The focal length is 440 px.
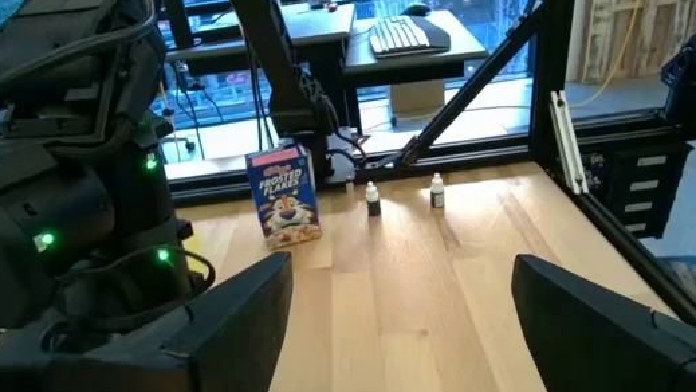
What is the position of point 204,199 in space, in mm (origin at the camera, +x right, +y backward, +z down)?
(-228, -699, 5)

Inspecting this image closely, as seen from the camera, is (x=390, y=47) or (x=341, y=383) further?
(x=390, y=47)

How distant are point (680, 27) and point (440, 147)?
3.580 m

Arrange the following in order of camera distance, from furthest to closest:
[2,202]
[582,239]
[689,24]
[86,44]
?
[689,24] > [582,239] > [86,44] > [2,202]

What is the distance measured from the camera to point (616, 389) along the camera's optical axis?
6.8cm

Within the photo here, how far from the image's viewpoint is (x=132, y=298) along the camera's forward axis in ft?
0.878

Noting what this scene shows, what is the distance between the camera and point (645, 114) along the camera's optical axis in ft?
2.335

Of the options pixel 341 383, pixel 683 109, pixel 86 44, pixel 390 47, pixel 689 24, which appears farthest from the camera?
pixel 689 24

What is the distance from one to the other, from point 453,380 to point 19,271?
1.064ft

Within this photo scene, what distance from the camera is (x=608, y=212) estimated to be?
0.539 m

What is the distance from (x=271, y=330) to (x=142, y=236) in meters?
0.213

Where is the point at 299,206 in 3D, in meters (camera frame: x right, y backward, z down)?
(-0.060, -0.552, 0.013)

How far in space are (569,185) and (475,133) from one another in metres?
0.198

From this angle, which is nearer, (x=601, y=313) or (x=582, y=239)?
(x=601, y=313)

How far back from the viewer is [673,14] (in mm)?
3103

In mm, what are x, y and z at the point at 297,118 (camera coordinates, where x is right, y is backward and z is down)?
(-71, -612, -108)

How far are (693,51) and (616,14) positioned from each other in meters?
3.107

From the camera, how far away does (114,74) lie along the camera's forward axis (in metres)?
0.233

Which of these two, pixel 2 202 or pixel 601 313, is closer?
pixel 601 313

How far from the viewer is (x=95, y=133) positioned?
0.228 metres

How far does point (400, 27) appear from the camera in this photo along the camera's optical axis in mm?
1255

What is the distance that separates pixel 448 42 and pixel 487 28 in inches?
104.00

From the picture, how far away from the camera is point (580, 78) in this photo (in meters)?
3.302
